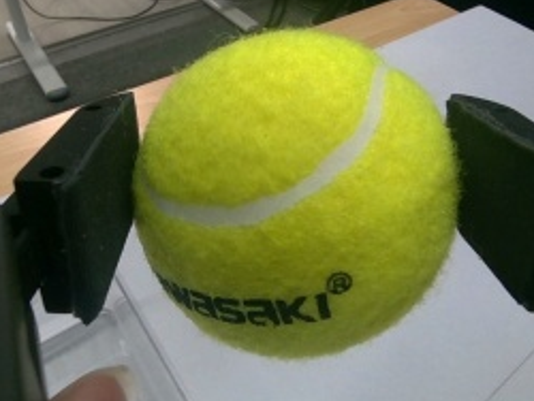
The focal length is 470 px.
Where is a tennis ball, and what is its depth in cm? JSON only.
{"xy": [295, 188], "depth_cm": 6.4}
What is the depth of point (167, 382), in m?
0.25
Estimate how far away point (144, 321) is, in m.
0.28
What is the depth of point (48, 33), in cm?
180.7
